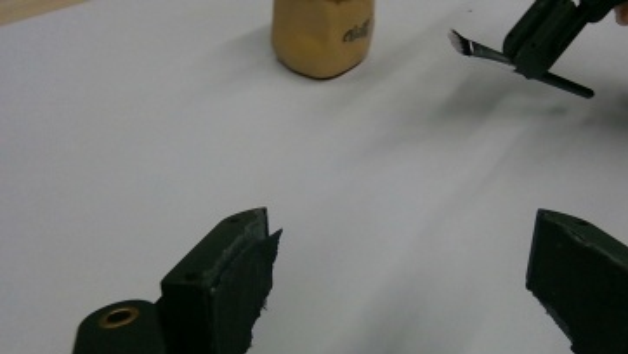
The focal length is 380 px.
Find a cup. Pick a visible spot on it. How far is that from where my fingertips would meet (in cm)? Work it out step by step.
Where the fingertips would meet: pixel (400, 233), depth: about 11.4 cm
Cup: pixel (320, 39), depth: about 27.1 cm
Ahead = object depth - fingertip depth = 27.1 - 11.4 = 15.7 cm
Right of the fingertips: about -4.4 cm
Down from the fingertips: about -13.0 cm
Distance = sqrt(ahead^2 + right^2 + down^2) = sqrt(15.7^2 + (-4.4)^2 + (-13.0)^2) = 20.9 cm
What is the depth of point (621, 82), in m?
0.349
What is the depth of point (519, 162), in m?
0.266
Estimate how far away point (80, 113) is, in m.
0.247
